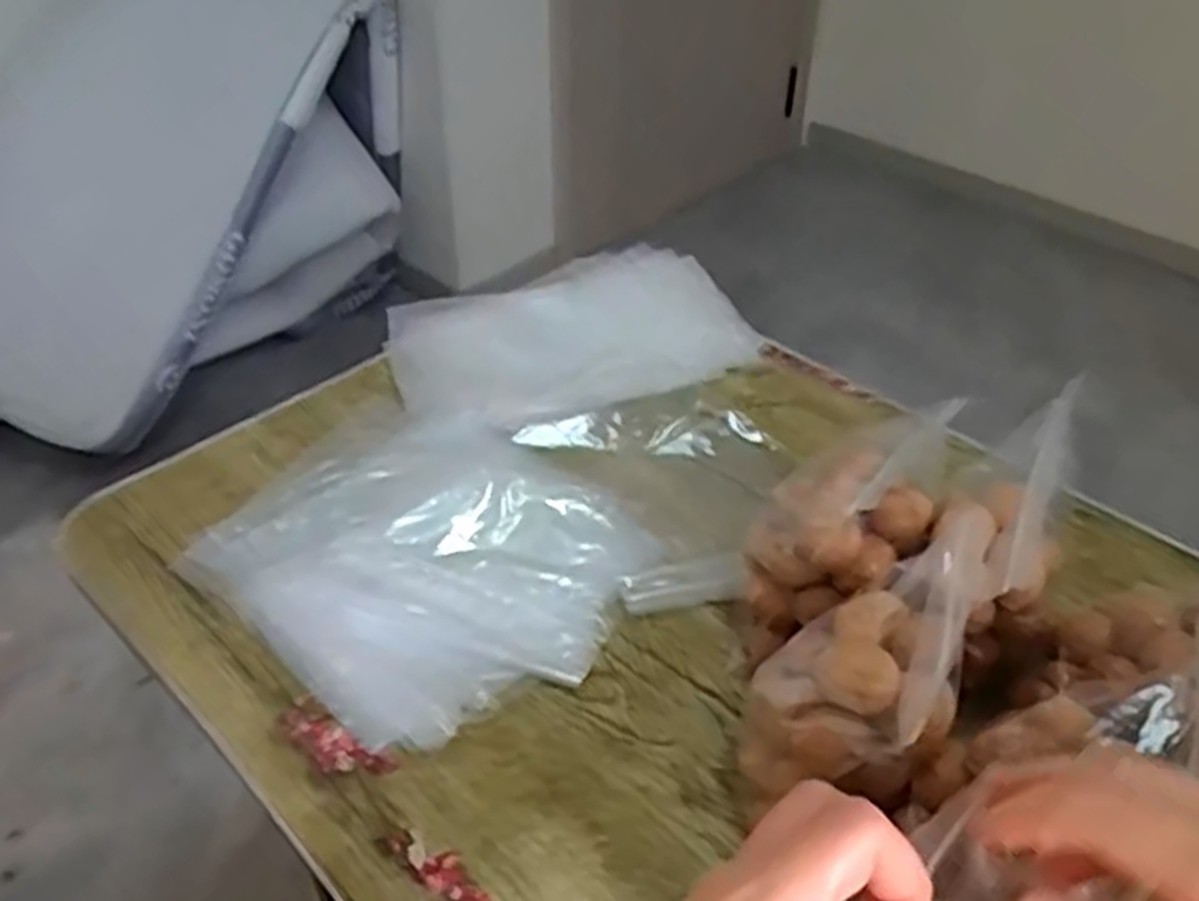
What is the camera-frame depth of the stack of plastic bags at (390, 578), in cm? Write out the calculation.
Edge pixels: (321, 444), (578, 683)
Actual span across the view ≈ 23.2 cm
Apparent span = √((578 - 321)² + (683 - 444)²) = 351 px
Focal length ≈ 1030 px
Distance from the camera = focal length × actual span / apparent span = 1030 × 23.2 / 351 = 68.1 cm
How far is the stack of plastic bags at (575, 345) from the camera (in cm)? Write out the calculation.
Edge pixels: (396, 382), (729, 299)
Actual span across the view ≈ 28.3 cm
Apparent span = √((729 - 396)² + (382 - 299)²) = 343 px
Distance from the camera = focal length × actual span / apparent span = 1030 × 28.3 / 343 = 85.0 cm
